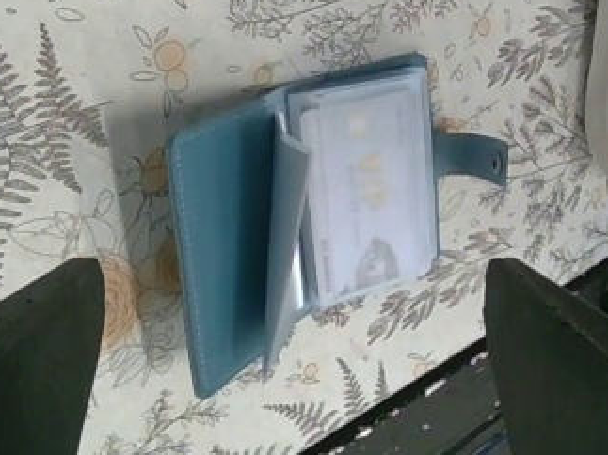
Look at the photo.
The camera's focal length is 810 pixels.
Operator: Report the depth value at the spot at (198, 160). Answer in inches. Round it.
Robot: 11 inches.
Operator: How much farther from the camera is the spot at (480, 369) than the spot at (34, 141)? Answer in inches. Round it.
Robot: 7 inches.
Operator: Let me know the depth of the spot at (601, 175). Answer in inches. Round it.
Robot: 19 inches.
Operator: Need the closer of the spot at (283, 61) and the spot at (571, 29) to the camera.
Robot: The spot at (283, 61).
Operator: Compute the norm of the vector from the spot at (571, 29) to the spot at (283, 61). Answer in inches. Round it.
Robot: 8 inches.
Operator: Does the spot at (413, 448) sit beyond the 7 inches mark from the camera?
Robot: Yes.
